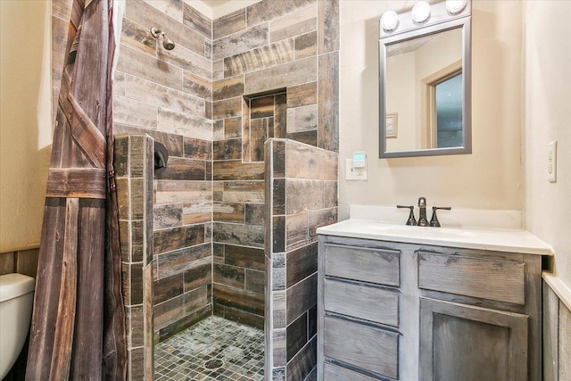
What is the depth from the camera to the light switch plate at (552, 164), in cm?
95.3
